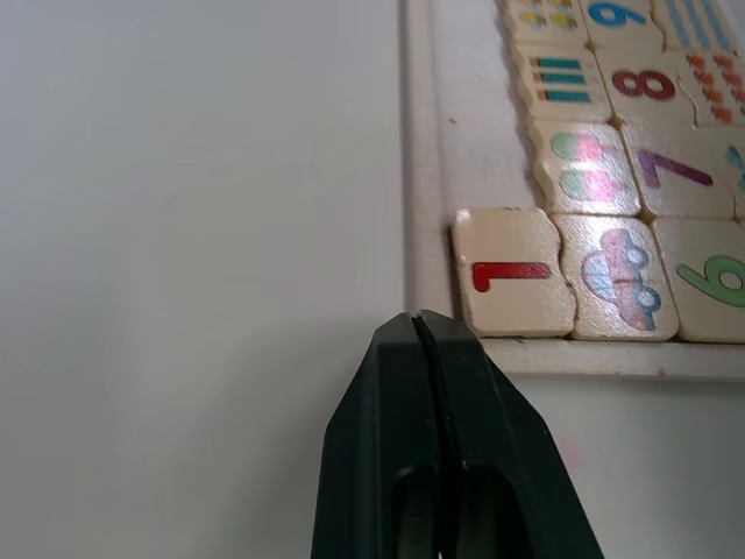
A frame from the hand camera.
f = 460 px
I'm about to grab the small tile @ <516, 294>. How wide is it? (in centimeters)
about 2.7 centimetres
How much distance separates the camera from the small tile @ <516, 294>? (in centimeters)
about 11.6 centimetres
